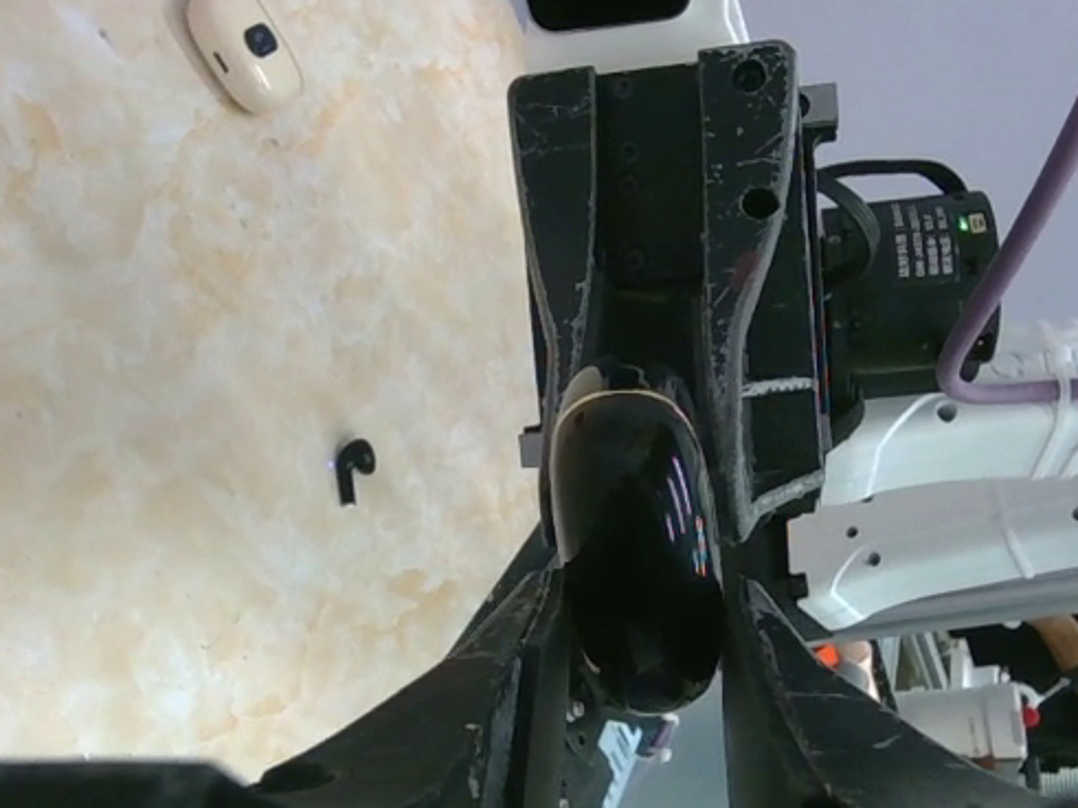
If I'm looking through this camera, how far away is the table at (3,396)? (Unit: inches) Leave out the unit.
11.9
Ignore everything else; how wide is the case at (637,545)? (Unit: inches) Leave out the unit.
0.9
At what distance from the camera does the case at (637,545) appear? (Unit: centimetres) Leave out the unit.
13.1
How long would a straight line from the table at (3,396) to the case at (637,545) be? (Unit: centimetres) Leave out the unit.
27.0
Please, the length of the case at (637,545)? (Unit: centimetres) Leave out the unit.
5.3
